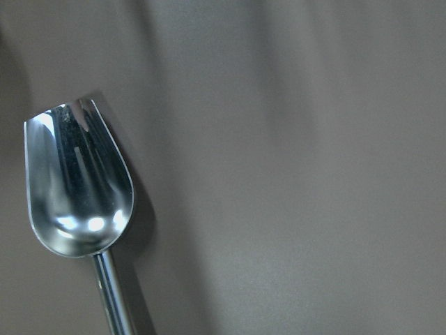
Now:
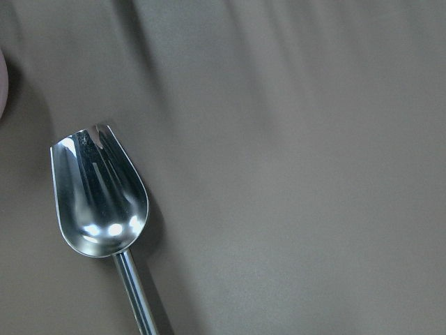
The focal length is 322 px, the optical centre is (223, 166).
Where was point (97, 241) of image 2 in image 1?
[73, 236]
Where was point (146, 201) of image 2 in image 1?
[132, 194]
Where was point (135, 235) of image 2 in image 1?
[118, 233]
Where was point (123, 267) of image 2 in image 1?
[101, 271]
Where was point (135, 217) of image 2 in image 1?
[120, 211]
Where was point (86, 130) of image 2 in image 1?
[68, 106]
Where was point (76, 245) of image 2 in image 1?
[47, 240]
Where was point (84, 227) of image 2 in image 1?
[59, 219]
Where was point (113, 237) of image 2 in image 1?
[93, 233]
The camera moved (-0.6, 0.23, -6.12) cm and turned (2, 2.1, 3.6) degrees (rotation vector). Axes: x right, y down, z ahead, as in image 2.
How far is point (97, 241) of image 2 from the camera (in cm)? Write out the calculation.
Same point in image 1: (73, 236)
Lens distortion: small
Without the rotation = (73, 236) rotated by (-2, -2.1, -3.6) degrees = (62, 259)
Parallax in x = 62 - 97 = -35 px
Pixels from centre = 62 - 223 = -161 px
Depth = (focal length * move right - pixels from centre * move ahead) / parallax = (322 * (-0.6) - (-161) * (-6.12)) / (-35) = (-193.2 - 985.32) / (-35) = -1178.52 / (-35) = 33.7 cm
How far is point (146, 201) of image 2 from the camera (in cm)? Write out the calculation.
Same point in image 1: (132, 194)
Lens distortion: small
Without the rotation = (132, 194) rotated by (-2, -2.1, -3.6) degrees = (121, 212)
Parallax in x = 121 - 146 = -25 px
Pixels from centre = 121 - 223 = -102 px
Depth = (focal length * move right - pixels from centre * move ahead) / parallax = (322 * (-0.6) - (-102) * (-6.12)) / (-25) = (-193.2 - 624.24) / (-25) = -817.44 / (-25) = 32.7 cm
